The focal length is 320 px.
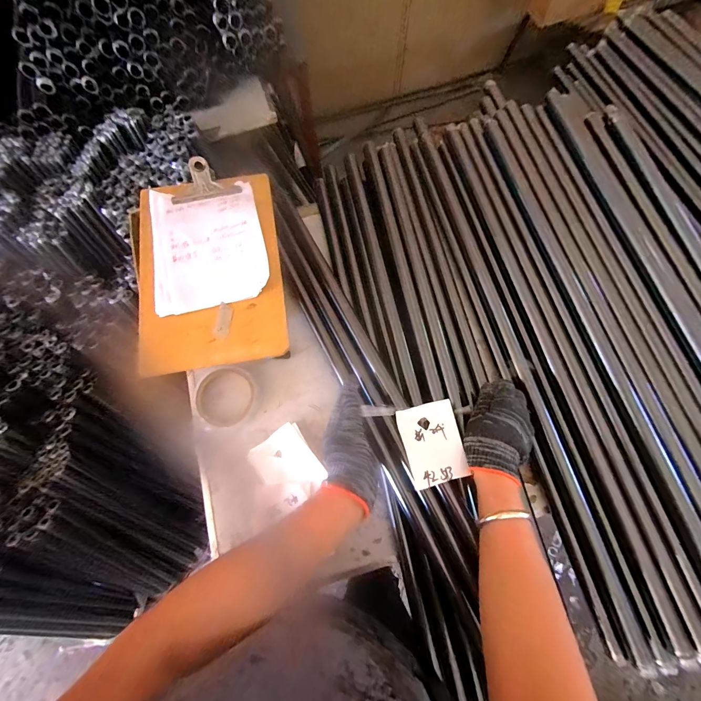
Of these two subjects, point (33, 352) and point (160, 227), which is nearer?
point (160, 227)

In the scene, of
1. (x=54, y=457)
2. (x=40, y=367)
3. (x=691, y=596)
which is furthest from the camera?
(x=40, y=367)

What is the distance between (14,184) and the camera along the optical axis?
0.58 m

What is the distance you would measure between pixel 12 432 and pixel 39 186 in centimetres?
44.0

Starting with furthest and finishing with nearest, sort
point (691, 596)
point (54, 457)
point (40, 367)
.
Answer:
point (40, 367) → point (54, 457) → point (691, 596)

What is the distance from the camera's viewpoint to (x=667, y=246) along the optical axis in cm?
50.8

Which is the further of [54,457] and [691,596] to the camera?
[54,457]

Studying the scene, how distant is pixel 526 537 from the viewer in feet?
1.07

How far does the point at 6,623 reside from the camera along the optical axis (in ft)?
1.63

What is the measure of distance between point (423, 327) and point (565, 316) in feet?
0.74

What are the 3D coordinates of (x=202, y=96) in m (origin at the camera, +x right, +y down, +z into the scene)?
(-0.304, -0.522, 0.660)

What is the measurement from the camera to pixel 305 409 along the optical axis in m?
0.51

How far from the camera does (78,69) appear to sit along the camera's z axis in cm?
56.2

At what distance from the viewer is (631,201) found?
53.9 cm

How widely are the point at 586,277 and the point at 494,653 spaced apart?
51.2 centimetres

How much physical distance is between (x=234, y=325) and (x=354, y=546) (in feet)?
1.14

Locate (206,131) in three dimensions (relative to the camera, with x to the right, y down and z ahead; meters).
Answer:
(-0.293, -0.444, 0.651)

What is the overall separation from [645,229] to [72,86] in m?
1.02

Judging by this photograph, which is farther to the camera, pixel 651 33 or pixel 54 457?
pixel 651 33

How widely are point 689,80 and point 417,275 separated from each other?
0.68 metres

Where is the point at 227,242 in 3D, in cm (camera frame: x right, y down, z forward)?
(-17.4, -15.2, 45.2)

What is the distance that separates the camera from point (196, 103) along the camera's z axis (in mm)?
664

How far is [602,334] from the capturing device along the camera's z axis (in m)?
0.48
